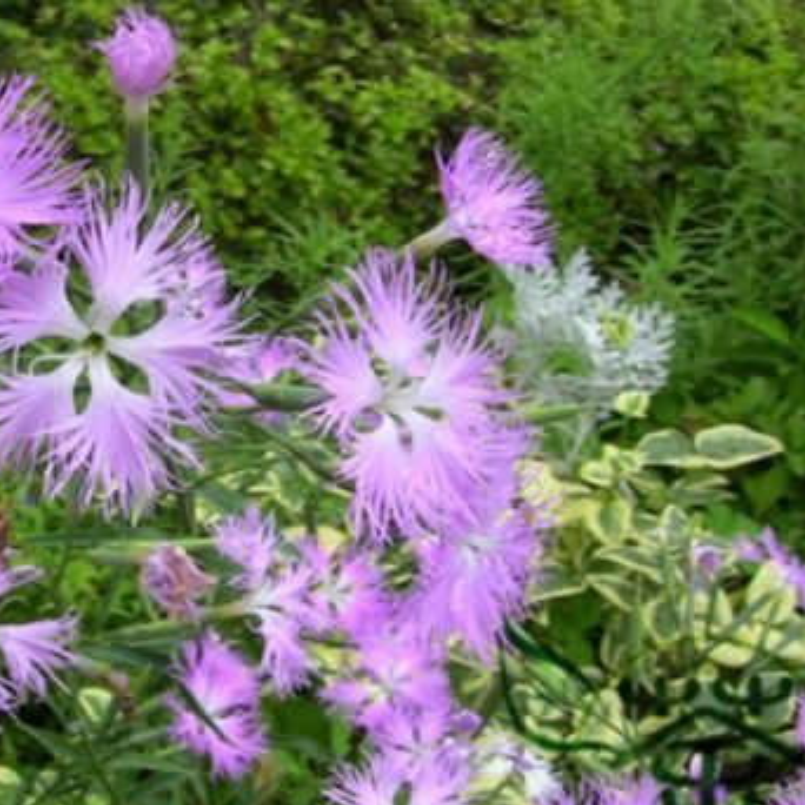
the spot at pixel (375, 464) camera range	44 centimeters
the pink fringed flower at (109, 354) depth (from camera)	44 centimeters
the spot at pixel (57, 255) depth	45 centimeters
